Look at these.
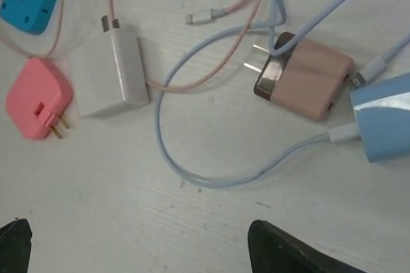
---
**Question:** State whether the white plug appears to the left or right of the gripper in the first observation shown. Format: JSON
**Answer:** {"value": "left"}

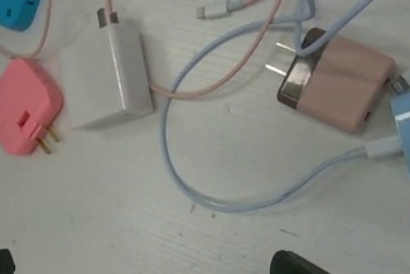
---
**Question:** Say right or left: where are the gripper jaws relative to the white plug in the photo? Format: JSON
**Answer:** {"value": "right"}

